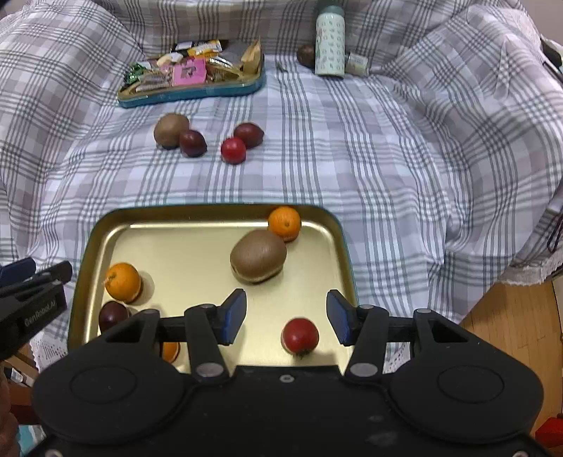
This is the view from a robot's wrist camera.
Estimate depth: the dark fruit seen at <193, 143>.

I'd estimate 33.1 cm.

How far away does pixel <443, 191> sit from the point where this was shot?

The depth is 32.7 cm.

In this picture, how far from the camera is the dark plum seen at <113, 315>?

About 21.9 cm.

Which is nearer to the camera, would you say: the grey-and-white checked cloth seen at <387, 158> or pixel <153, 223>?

Should be pixel <153, 223>.

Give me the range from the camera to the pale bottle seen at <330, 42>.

Somewhere near 44.2 cm.

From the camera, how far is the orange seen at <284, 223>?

The depth is 29.6 cm.

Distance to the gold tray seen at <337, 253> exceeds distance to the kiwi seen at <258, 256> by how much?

Close to 4.4 cm.

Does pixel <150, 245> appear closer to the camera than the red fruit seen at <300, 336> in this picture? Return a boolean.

False

